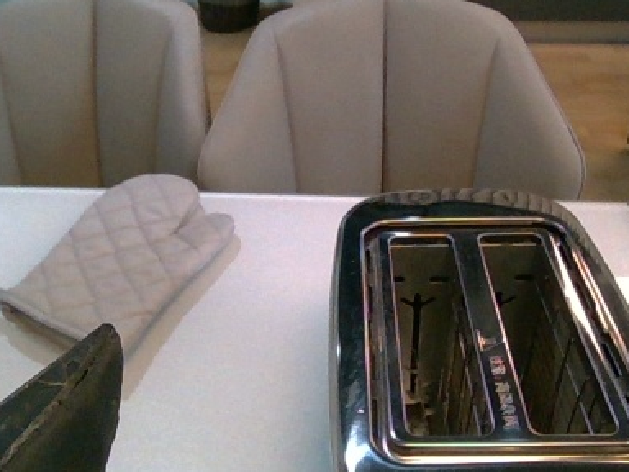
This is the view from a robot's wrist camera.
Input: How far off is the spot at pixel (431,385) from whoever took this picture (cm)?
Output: 45.6 centimetres
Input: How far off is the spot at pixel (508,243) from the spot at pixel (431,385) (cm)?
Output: 12.5 centimetres
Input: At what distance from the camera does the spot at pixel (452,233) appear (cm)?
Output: 39.2 centimetres
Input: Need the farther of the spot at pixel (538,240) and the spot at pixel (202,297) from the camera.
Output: the spot at pixel (202,297)
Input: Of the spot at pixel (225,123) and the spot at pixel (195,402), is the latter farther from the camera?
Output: no
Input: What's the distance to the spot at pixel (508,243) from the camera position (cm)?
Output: 38.8 centimetres
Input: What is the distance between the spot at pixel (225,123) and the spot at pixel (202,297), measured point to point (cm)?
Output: 28.9 centimetres
